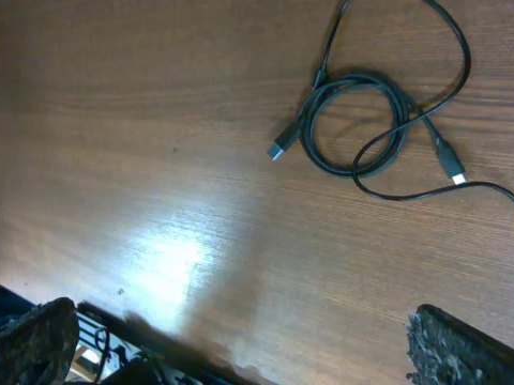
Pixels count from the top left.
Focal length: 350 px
The small plug at x=449, y=159 lies at roughly 262 mm from the camera.
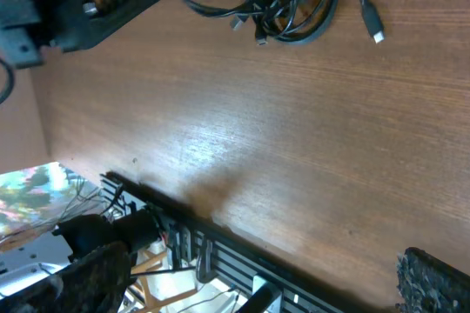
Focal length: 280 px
The plug at x=371, y=17 lies at roughly 238 mm from the camera.
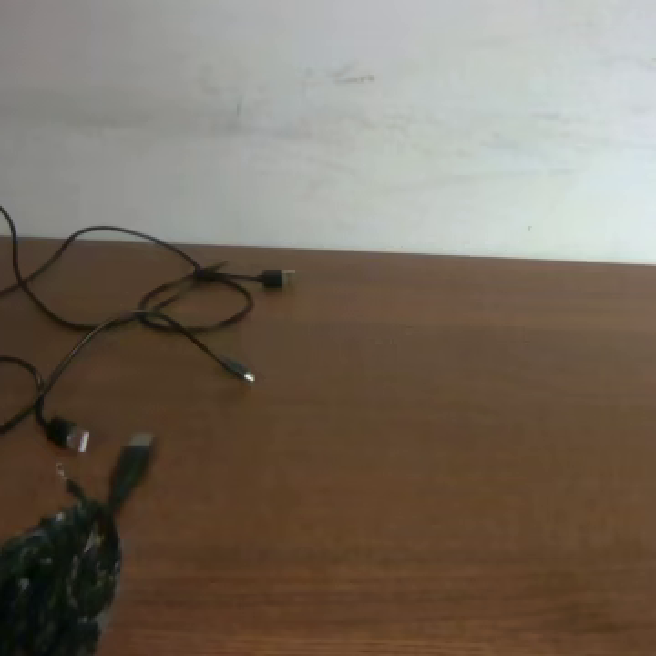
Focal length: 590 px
The small plug at x=70, y=436 lies at roughly 349 mm from the camera.
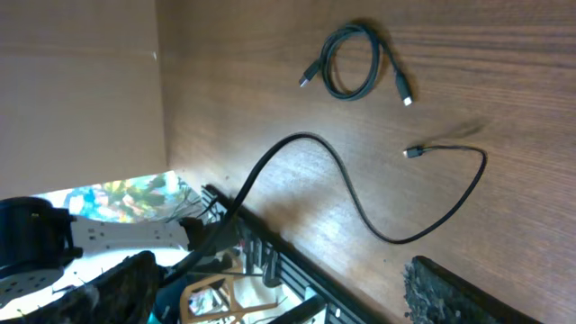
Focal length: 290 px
The small plug at x=312, y=68 lies at roughly 392 mm from the camera.
